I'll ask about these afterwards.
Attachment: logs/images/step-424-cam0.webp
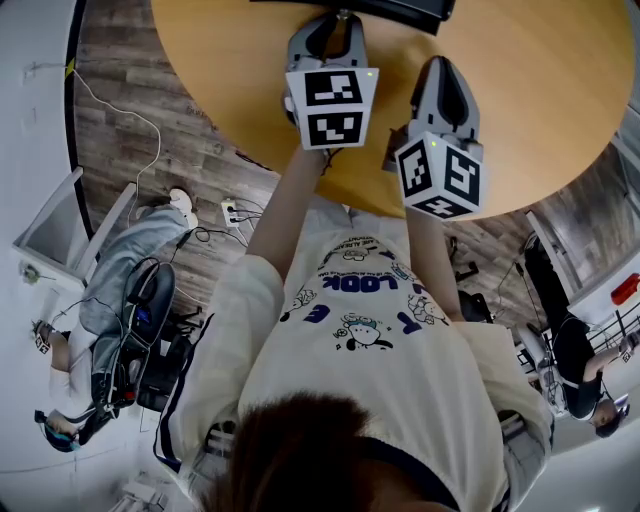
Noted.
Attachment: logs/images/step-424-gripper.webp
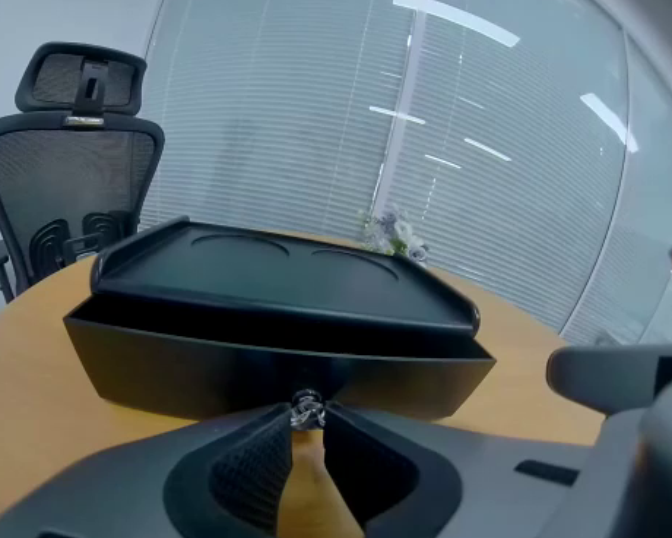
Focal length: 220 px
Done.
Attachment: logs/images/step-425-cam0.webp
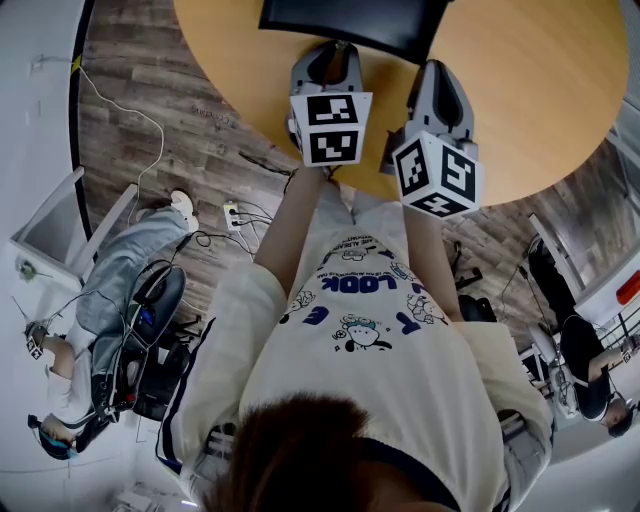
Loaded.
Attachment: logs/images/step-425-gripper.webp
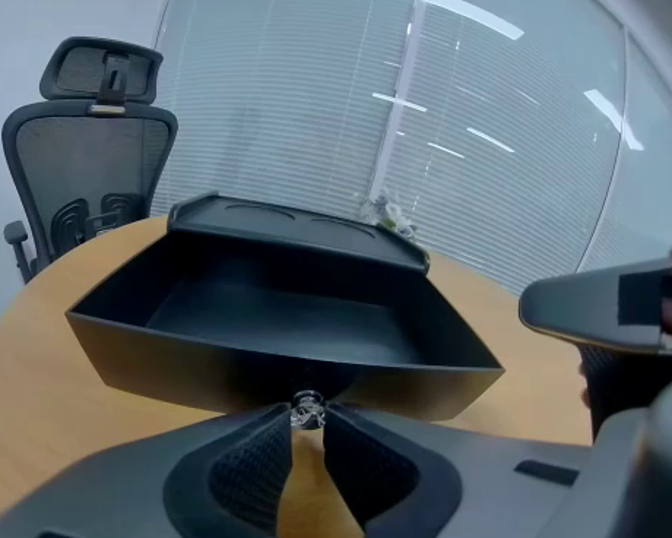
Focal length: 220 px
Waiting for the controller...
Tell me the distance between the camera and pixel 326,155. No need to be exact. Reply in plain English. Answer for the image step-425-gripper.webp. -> The camera is 750 millimeters from pixel 326,155.
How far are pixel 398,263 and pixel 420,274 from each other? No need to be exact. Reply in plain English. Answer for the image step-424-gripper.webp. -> Roughly 31 millimeters in a straight line.
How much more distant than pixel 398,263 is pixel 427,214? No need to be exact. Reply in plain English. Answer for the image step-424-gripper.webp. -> It's 502 millimeters deeper.
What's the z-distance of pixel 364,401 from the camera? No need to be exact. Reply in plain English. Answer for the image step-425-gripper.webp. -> Estimated at 108 millimeters.
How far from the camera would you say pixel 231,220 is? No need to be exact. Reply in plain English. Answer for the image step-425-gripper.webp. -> Somewhere near 174 millimeters.
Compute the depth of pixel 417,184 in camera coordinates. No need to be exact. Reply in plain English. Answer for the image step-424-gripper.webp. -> Looks like 689 millimeters.
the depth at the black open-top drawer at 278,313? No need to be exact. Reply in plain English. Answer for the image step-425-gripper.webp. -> It's 162 millimeters away.
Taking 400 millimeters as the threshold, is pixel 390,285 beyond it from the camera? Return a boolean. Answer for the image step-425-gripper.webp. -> False
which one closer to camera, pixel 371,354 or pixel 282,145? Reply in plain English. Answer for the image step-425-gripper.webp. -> Pixel 371,354, it seems.
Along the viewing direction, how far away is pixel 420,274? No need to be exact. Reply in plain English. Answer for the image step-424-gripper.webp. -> 182 millimeters from the camera.
